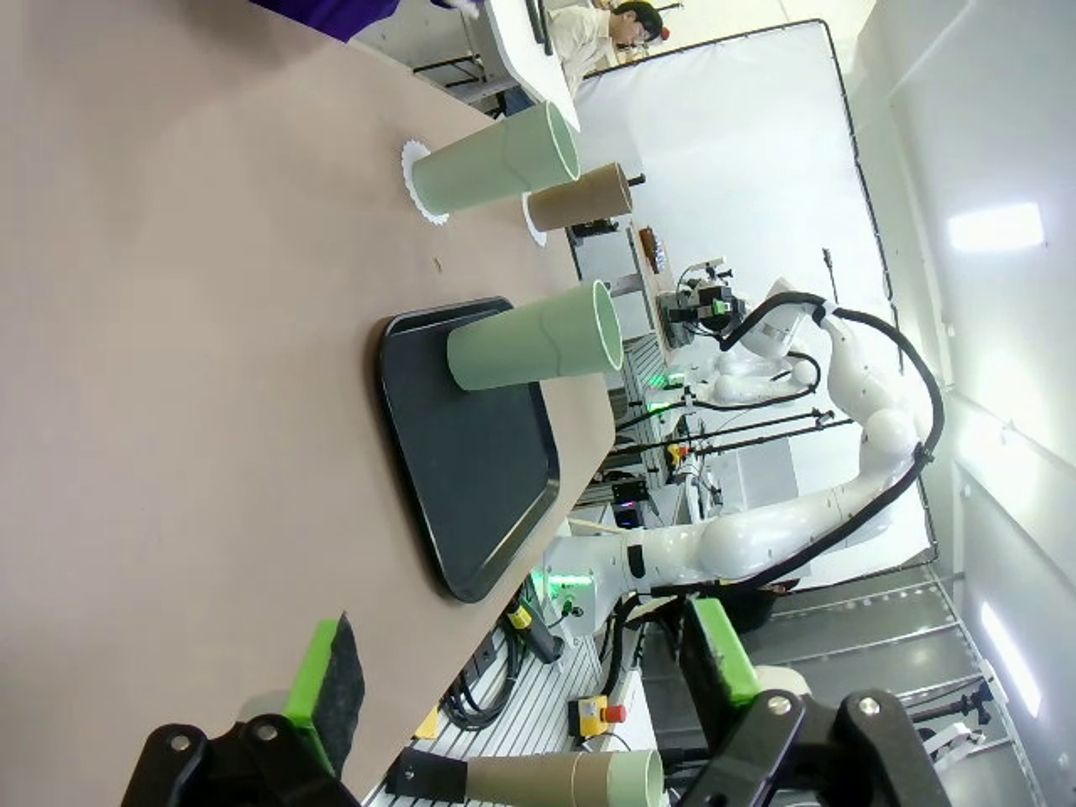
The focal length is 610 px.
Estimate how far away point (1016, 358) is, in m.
2.551
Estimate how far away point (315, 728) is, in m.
0.096
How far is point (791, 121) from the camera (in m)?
2.996
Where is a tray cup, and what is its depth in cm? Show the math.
Location: (535, 335)
Edge pixels: (447, 348), (619, 324)
Span in pixels = √((619 − 447)² + (348 − 324)²) = 174 px
Real span ≈ 17.0 cm
Depth = focal length × real span / span in pixels = 610 × 17.0 / 174 = 59.6 cm
